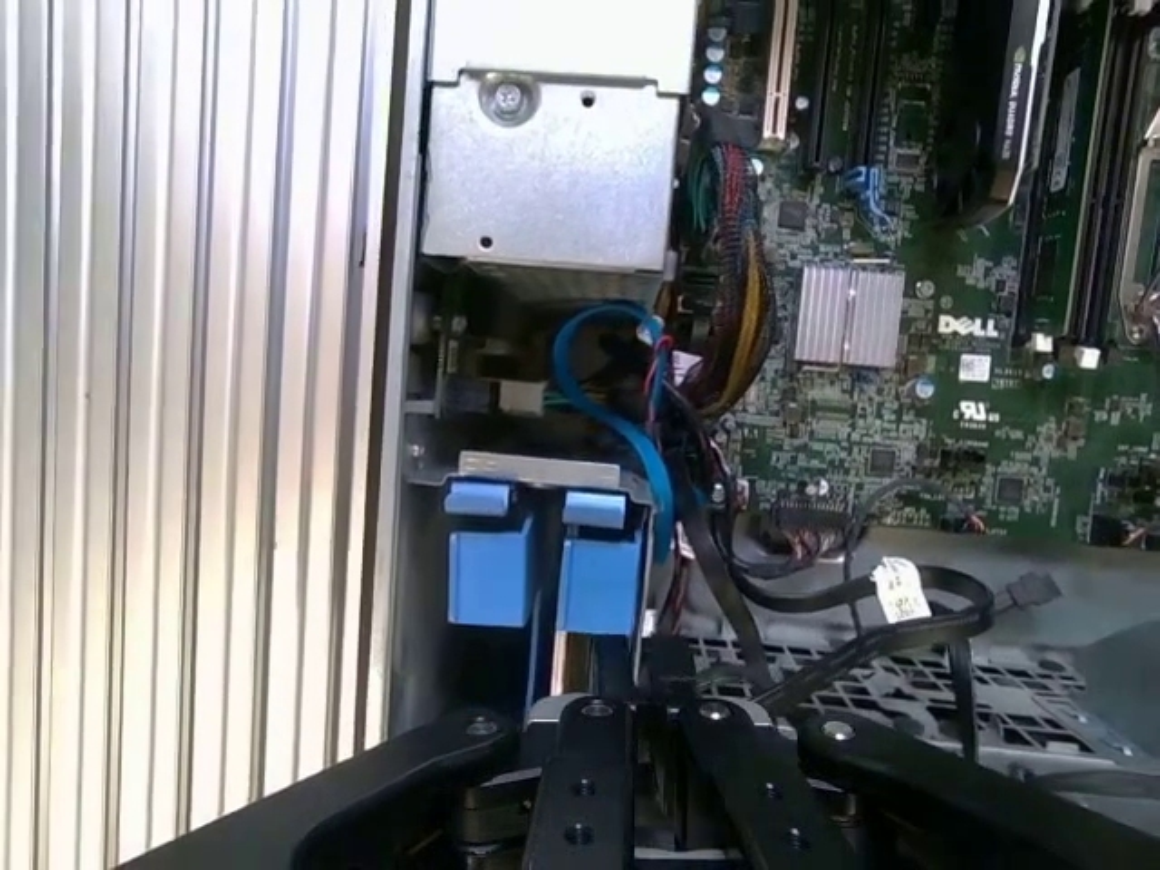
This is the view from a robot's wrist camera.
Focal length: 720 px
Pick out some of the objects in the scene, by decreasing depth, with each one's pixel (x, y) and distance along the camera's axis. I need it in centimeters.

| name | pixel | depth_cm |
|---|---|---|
| green motherboard | [1041, 443] | 31.6 |
| silver heatsink | [847, 316] | 30.9 |
| black graphics card | [1001, 53] | 24.4 |
| multicolored wire bundle | [722, 178] | 24.2 |
| multicolored wire bundle | [653, 385] | 23.7 |
| black power cable | [725, 571] | 22.7 |

